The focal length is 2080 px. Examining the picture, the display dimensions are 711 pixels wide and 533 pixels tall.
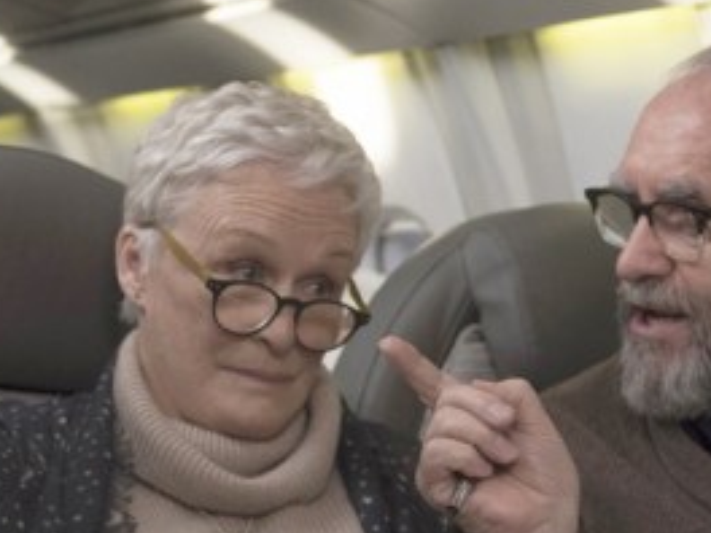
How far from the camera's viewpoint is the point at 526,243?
306 centimetres

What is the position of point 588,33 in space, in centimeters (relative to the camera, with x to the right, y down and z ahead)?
(48, -48, 435)

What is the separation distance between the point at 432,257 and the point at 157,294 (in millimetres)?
650

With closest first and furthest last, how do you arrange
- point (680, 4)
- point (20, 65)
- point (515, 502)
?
point (515, 502)
point (680, 4)
point (20, 65)

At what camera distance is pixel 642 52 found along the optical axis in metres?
4.25

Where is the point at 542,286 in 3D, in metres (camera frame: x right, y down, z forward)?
(0.27, 0.03, 3.04)

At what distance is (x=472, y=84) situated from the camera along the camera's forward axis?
4624mm

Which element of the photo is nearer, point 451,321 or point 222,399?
point 222,399

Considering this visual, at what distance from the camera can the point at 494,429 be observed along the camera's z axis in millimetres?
2318

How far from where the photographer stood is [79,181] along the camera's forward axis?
9.19ft

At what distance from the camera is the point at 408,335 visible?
295 centimetres

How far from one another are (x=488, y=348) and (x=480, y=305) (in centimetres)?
6

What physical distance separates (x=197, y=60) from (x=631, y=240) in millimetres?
2500

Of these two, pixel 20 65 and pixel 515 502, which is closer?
pixel 515 502

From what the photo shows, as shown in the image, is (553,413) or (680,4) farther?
(680,4)

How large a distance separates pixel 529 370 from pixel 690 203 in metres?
0.42

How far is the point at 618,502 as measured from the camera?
103 inches

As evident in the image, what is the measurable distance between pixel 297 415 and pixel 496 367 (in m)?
0.52

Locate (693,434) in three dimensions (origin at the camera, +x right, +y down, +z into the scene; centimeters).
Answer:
(44, 22, 274)

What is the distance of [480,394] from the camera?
91.7 inches

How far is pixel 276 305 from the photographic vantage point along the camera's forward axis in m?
2.48

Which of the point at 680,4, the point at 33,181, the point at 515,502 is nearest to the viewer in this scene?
the point at 515,502

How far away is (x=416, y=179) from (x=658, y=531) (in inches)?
93.3
